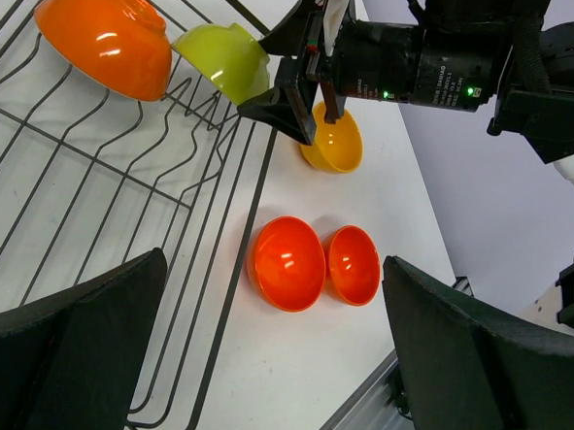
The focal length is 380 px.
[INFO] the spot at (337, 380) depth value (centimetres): 53.8
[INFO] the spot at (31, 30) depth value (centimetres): 35.8
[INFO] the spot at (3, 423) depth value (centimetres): 6.8
